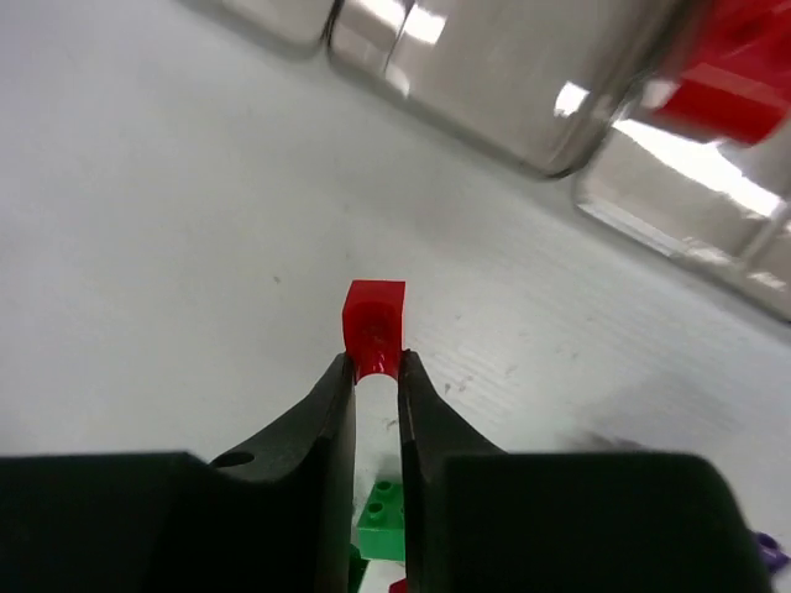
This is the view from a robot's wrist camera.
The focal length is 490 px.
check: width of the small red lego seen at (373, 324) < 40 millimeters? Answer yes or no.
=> Yes
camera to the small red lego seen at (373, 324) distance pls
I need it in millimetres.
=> 133 millimeters
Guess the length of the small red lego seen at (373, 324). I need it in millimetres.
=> 27 millimeters
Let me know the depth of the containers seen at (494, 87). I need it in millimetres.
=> 187 millimeters
